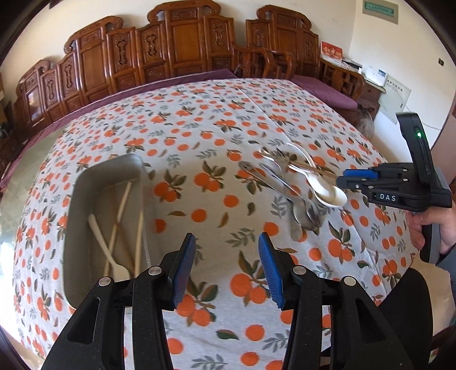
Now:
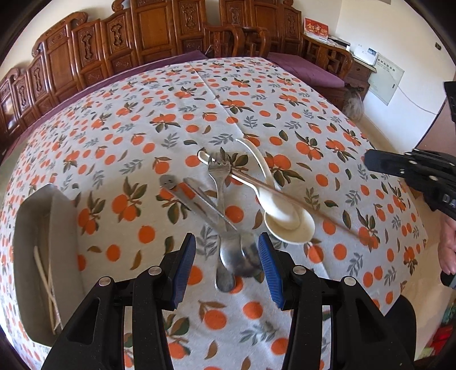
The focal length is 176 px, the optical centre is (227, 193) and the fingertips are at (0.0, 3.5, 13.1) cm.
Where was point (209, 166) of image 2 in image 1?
[274, 158]
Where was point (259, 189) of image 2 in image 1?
[308, 176]
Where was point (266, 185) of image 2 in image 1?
[313, 173]
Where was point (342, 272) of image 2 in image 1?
[367, 235]
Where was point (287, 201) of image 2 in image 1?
[327, 184]
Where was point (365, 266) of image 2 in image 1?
[382, 234]
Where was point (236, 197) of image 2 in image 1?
[293, 179]
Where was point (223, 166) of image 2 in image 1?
[284, 159]
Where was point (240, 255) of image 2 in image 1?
[306, 214]
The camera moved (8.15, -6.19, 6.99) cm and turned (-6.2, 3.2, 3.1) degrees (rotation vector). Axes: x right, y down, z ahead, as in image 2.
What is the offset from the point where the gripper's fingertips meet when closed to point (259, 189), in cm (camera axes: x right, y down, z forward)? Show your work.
Match in image 1: (308, 176)
Lens distortion: too large to triangulate
Depth ~ 18.6 cm
Right of the camera = (x - centre x) * depth / focal length = (259 - 227) * 18.6 / 176 = 3.4 cm
Down from the camera = (y - centre y) * depth / focal length = (189 - 193) * 18.6 / 176 = -0.4 cm
From the fingertips = (right, down, depth) - fingertips = (3.4, -0.4, 18.6) - (0.0, 3.5, 13.1) = (3.4, -3.9, 5.5) cm
If I closed now, would that point be between the fingertips? no
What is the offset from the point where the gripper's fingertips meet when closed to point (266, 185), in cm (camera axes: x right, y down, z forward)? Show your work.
Match in image 1: (313, 173)
Lens distortion: too large to triangulate
Depth ~ 19.0 cm
Right of the camera = (x - centre x) * depth / focal length = (266 - 227) * 19.0 / 176 = 4.2 cm
Down from the camera = (y - centre y) * depth / focal length = (185 - 193) * 19.0 / 176 = -0.9 cm
From the fingertips = (right, down, depth) - fingertips = (4.2, -0.9, 19.0) - (0.0, 3.5, 13.1) = (4.2, -4.4, 5.9) cm
If I closed now, would that point be between the fingertips? no
